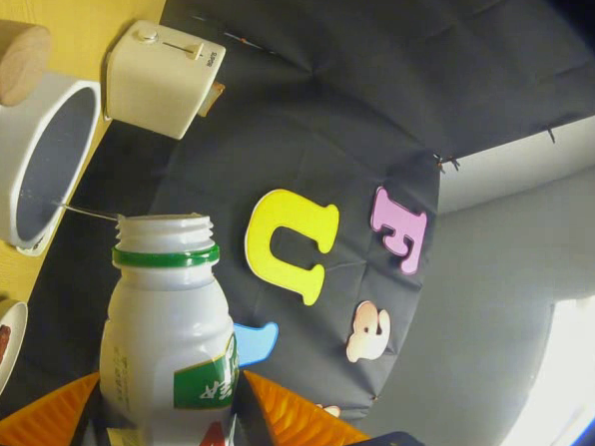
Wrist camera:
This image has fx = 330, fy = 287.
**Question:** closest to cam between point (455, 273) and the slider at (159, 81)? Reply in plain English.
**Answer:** The slider at (159, 81) is nearer.

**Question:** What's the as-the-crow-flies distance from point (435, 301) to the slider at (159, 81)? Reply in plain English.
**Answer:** Straight line: 273.0 centimetres.

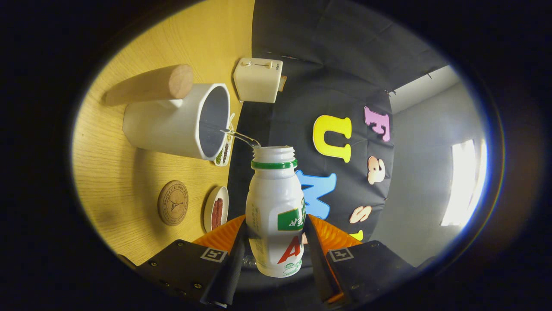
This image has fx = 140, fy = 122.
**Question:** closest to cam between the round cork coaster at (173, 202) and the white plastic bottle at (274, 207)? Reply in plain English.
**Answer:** The white plastic bottle is nearer.

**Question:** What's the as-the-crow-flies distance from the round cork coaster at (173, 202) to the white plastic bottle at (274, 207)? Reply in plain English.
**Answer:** Straight line: 21.3 centimetres.

